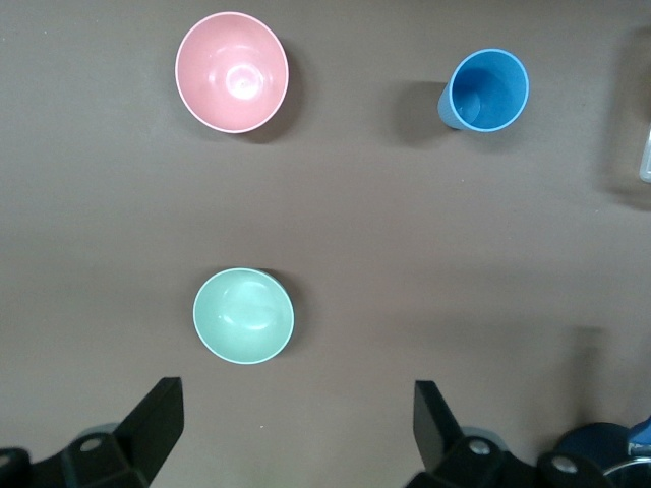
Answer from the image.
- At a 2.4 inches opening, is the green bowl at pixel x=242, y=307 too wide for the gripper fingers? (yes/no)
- yes
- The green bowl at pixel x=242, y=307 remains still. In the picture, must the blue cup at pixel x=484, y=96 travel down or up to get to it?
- down
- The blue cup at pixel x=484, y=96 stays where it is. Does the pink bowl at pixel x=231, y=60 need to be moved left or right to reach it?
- right
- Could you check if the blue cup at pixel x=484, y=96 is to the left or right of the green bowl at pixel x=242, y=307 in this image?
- right
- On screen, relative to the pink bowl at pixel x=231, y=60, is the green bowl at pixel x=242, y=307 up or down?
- down
